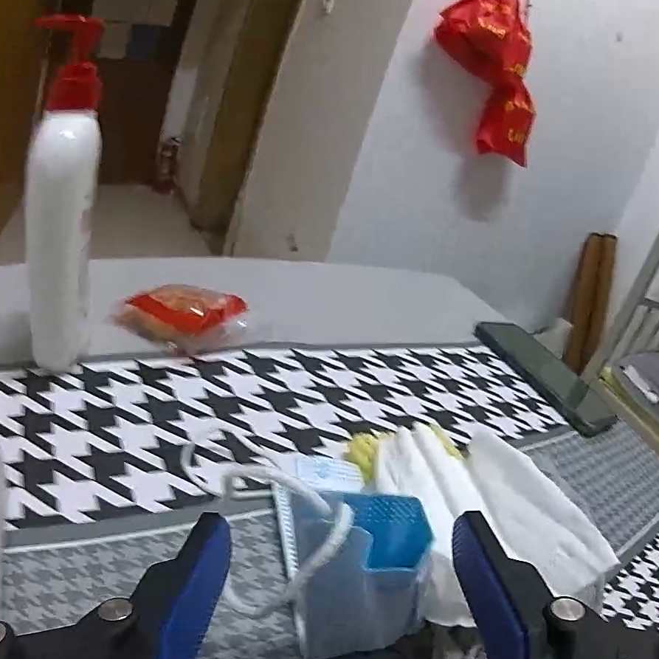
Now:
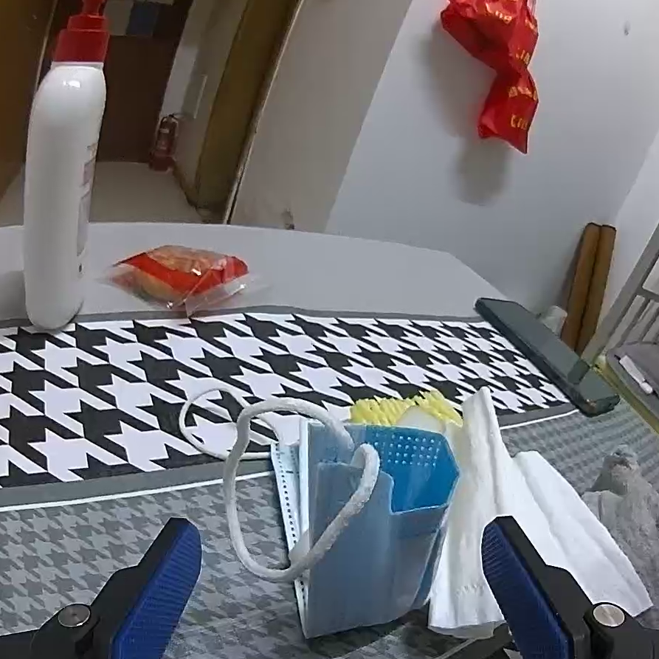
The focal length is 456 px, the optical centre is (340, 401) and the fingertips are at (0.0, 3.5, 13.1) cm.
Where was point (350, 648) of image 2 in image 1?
out of view
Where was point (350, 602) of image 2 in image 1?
[342, 634]
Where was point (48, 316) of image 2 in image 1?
[54, 359]
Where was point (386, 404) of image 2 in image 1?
[382, 438]
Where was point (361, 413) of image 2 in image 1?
[358, 448]
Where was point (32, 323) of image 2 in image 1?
[39, 366]
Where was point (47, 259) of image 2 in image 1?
[51, 305]
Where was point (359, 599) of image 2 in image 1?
[353, 630]
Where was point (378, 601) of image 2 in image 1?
[369, 633]
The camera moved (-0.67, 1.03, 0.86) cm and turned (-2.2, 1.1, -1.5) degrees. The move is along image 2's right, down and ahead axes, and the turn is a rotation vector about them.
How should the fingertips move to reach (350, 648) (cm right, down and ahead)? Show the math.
Same point in image 1: out of view, so can't triangulate
Estimated depth: about 14.6 cm
Right of the camera: about 0.4 cm
Down from the camera: about 8.8 cm
Offset = (right, down, depth) - fingertips = (0.4, 8.8, 14.6) - (0.0, 3.5, 13.1) = (0.4, 5.3, 1.5) cm
Between the fingers? no
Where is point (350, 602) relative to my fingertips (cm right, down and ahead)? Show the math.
Same point in image 1: (342, 634)
Lens distortion: noticeable, but triangulation still works here
Corrected for the turn = (342, 634) rotated by (2.2, -1.1, 1.5) degrees = (328, 612)
Disparity in x = 328 - 350 = -22 px
Pixels from centre = 328 - 340 = -12 px
Depth = (focal length * move right - pixels from centre * move ahead) / disparity = (456 * (-0.67) - (-12) * 0.86) / (-22) = (-305.52 - (-10.32)) / (-22) = -295.2 / (-22) = 13.4 cm
Right of the camera: about 0.3 cm
Down from the camera: about 6.4 cm
Offset = (right, down, depth) - fingertips = (0.3, 6.4, 13.4) - (0.0, 3.5, 13.1) = (0.3, 2.9, 0.3) cm
Between the fingers? no
